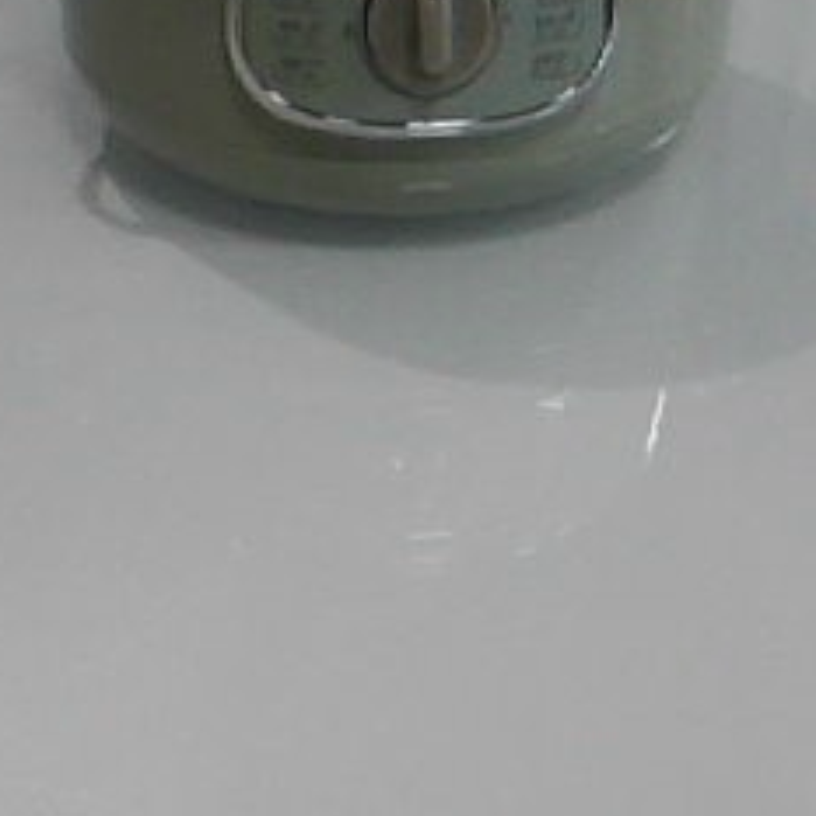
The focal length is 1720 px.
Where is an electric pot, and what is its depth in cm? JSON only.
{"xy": [383, 26], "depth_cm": 52.8}
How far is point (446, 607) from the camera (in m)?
0.455
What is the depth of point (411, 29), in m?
0.528
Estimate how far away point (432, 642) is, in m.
0.446
